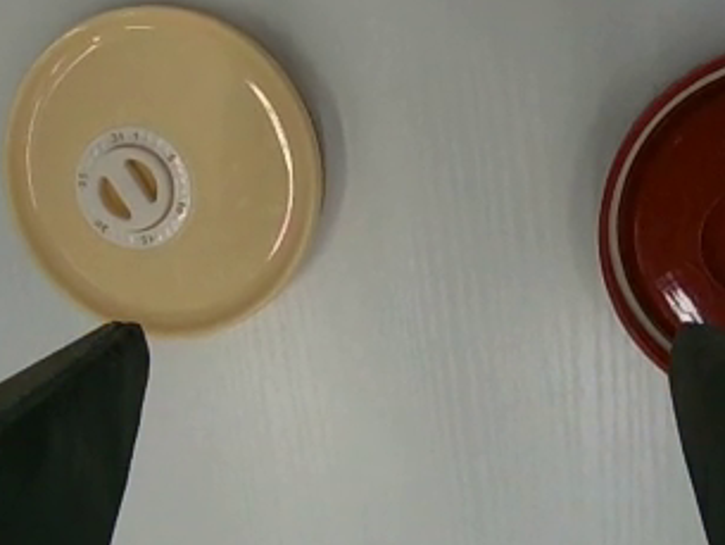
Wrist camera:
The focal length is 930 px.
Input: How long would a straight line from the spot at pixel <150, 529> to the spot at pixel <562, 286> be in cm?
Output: 18.6 cm.
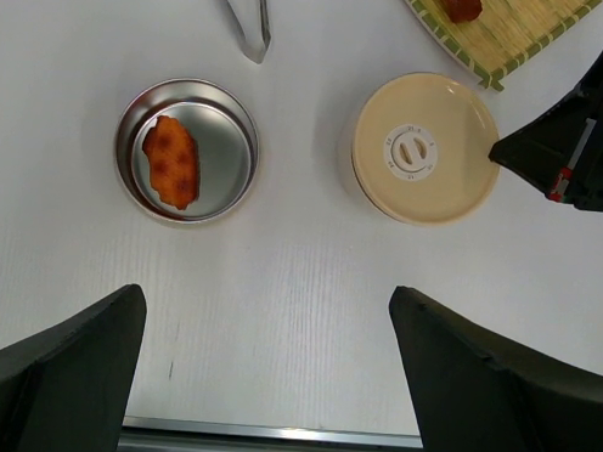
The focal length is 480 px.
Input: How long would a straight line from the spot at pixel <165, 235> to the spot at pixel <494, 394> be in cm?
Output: 34.6 cm.
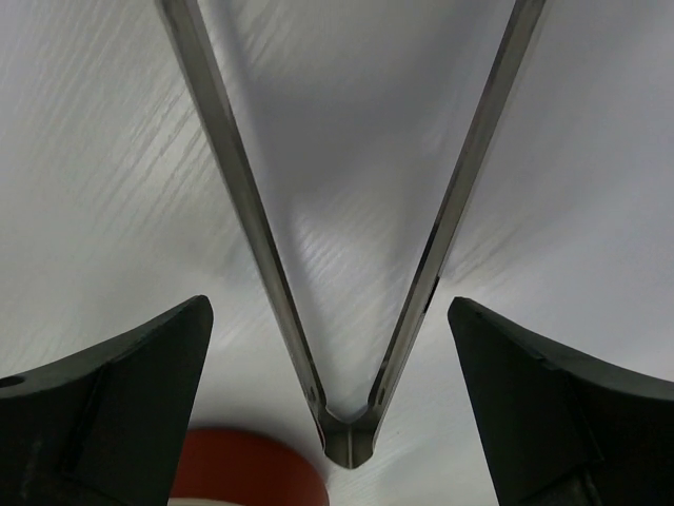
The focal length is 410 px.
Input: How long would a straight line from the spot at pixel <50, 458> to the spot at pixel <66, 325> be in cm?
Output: 12.9 cm.
